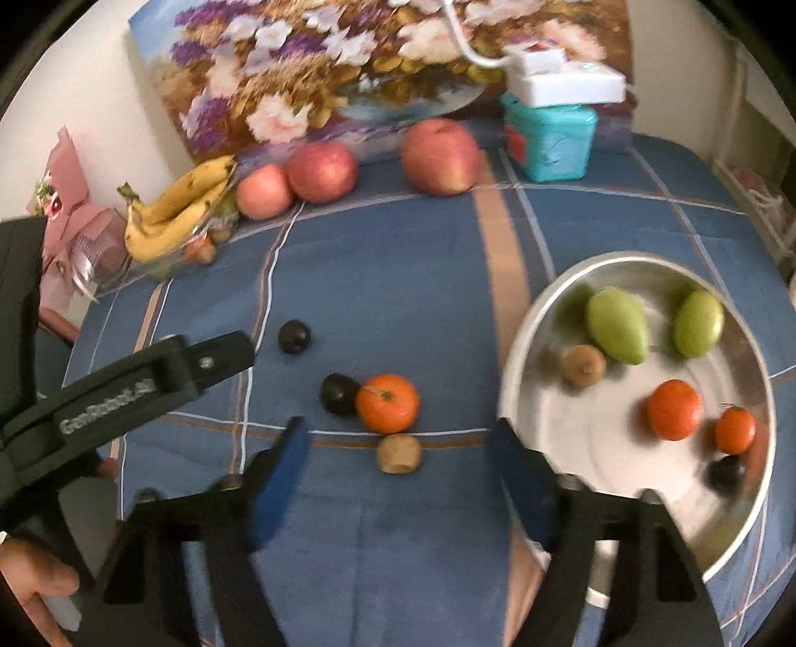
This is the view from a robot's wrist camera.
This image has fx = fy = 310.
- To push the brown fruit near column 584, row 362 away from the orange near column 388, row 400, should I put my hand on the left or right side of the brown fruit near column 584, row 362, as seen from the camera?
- left
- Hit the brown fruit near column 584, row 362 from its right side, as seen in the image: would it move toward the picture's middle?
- yes
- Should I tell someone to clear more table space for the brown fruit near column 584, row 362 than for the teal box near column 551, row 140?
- no
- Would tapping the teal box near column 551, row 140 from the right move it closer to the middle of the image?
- yes
